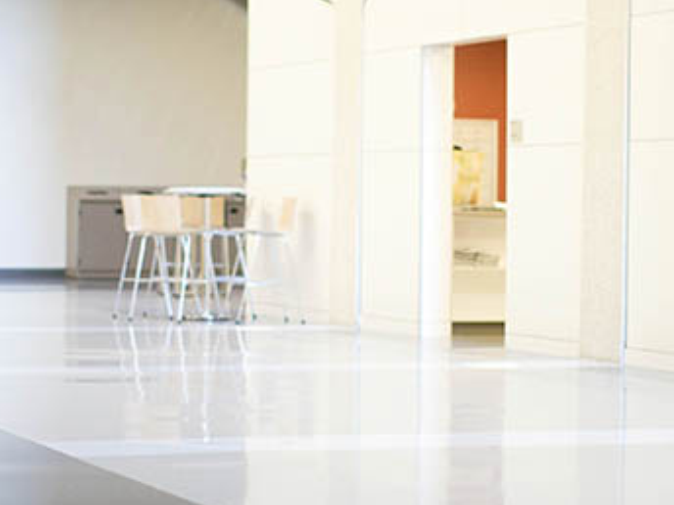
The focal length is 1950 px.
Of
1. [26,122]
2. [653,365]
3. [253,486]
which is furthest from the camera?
[26,122]

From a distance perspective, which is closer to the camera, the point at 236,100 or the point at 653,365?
the point at 653,365

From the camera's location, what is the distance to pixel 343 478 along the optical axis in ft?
24.2

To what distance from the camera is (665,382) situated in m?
11.7

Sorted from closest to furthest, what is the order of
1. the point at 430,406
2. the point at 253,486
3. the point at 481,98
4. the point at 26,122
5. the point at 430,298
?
the point at 253,486, the point at 430,406, the point at 430,298, the point at 481,98, the point at 26,122

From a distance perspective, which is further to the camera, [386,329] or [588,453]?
[386,329]

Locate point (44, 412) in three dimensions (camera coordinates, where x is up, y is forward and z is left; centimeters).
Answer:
(-78, 942, 143)

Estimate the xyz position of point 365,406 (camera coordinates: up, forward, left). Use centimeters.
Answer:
(-79, 1007, -15)

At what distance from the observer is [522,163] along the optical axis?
14115 millimetres

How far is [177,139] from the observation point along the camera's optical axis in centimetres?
2555

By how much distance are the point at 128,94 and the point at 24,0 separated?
180cm

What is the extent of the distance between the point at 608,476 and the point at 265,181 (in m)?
10.5

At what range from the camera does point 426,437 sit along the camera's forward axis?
8783mm

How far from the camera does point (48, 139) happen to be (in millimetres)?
24902

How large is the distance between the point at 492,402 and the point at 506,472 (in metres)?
2.75

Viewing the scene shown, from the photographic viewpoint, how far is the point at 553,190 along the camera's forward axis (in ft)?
45.2

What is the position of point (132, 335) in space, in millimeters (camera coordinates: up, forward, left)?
(-646, 15074, 1590)

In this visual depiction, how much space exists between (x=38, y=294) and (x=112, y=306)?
7.62 feet

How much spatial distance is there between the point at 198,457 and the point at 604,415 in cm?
267

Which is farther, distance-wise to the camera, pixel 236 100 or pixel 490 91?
pixel 236 100

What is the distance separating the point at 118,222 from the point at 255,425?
16.4 m

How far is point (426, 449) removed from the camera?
8351 mm

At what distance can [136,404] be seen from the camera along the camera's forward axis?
9.90m
